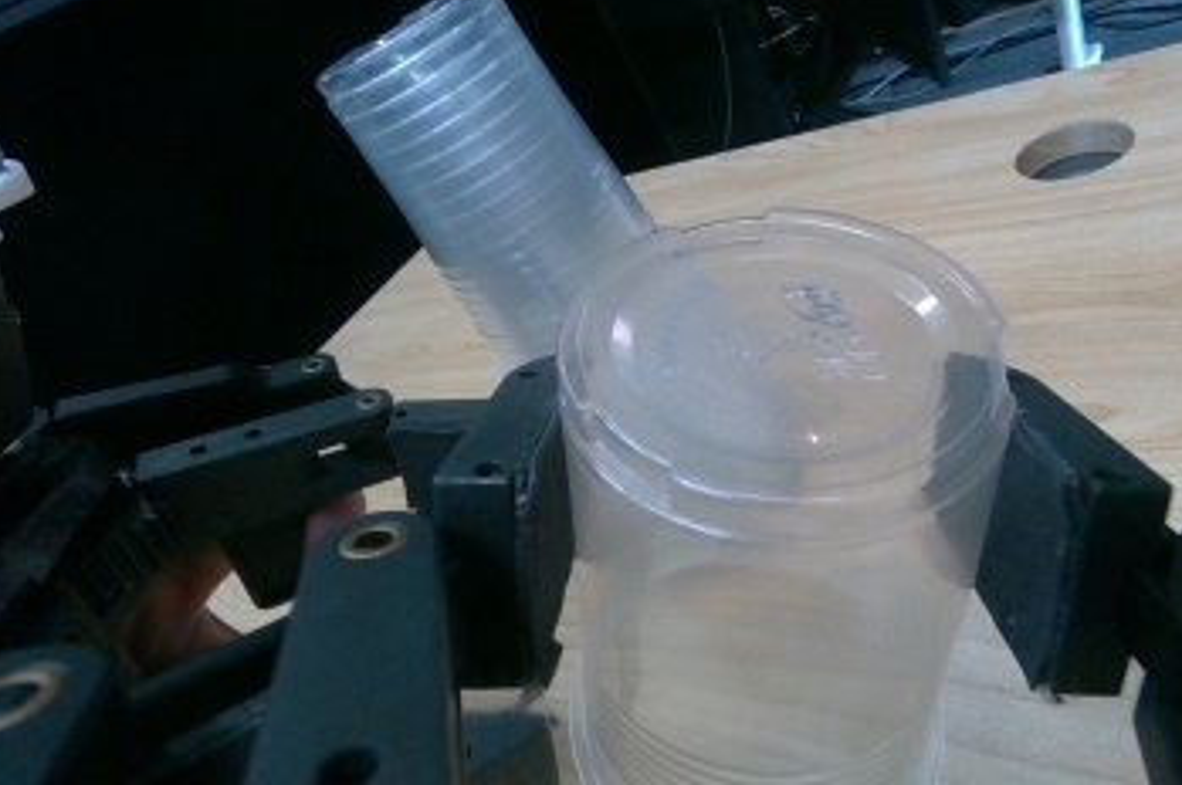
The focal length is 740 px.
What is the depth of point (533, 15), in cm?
149.7
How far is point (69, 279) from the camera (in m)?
0.809
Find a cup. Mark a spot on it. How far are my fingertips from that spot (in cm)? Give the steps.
Where the fingertips would meet: at (748, 421), depth ≈ 11.2 cm
Cup: at (787, 404), depth ≈ 8.1 cm
Forward = object depth − fingertip depth = 8.1 − 11.2 = -3.1 cm
Right of the fingertips ≈ 0.2 cm
Down from the fingertips ≈ -0.4 cm
Total distance = √(forward² + right² + down²) = √((-3.1)² + 0.2² + (-0.4)²) = 3.1 cm
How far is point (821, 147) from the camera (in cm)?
46.7
